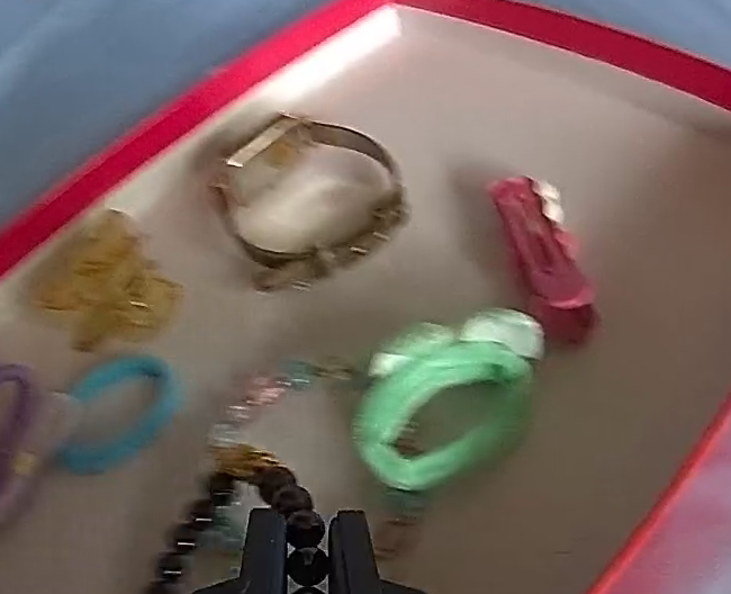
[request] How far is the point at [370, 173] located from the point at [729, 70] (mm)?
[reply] 127mm
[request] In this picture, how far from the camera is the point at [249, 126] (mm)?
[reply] 267mm
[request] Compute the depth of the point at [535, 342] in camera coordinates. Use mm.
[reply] 160mm
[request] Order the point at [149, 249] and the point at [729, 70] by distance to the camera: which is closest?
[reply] the point at [729, 70]
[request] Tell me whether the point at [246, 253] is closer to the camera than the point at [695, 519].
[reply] no
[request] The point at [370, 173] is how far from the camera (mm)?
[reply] 234mm
